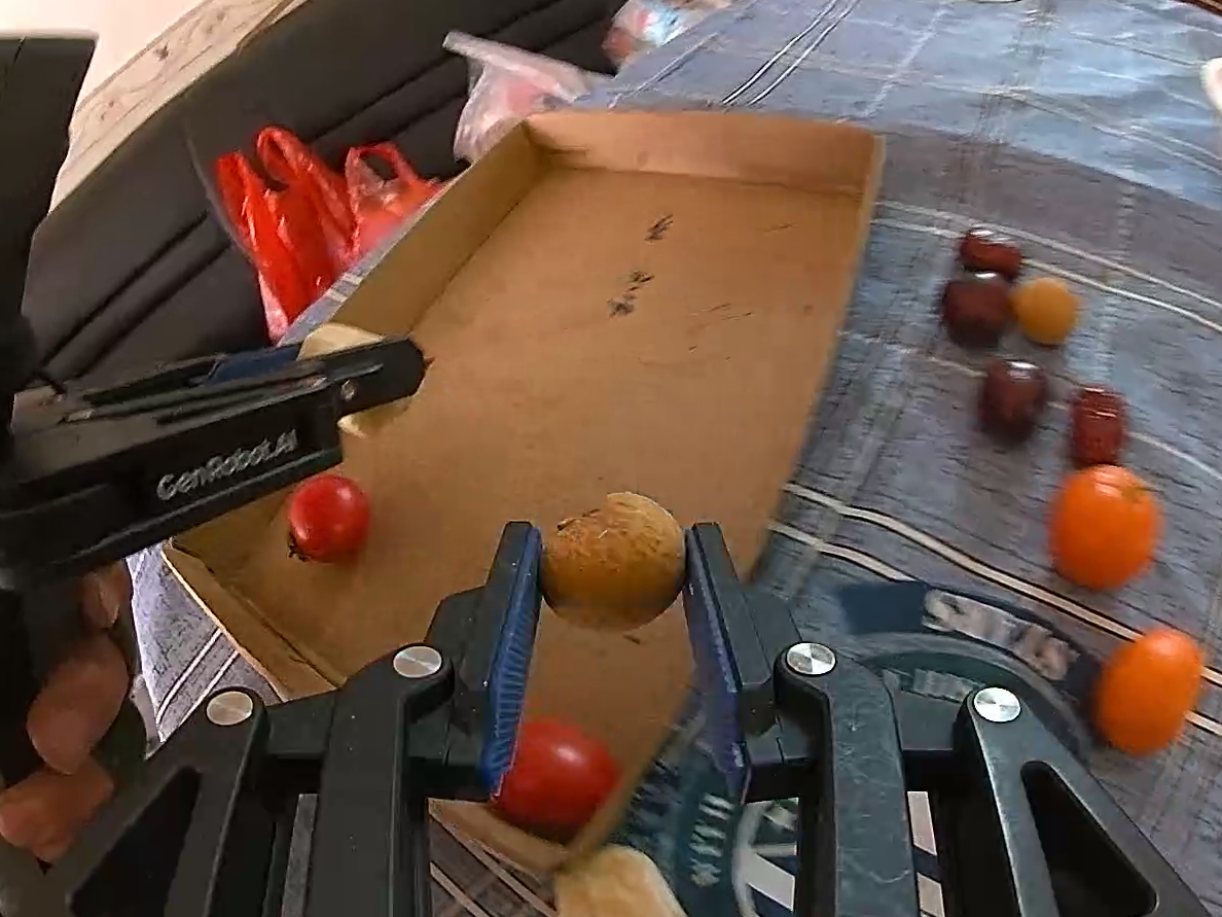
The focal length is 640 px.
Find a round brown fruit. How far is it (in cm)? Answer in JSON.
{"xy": [613, 561], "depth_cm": 10.4}
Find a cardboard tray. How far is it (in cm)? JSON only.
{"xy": [693, 247], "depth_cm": 28.0}
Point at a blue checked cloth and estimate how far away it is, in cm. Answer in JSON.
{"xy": [1105, 80], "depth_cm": 28.0}
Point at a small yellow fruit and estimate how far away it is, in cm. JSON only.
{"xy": [1043, 310], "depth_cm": 18.8}
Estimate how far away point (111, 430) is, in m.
0.08
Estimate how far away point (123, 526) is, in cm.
8.0
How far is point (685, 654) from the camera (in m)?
0.17
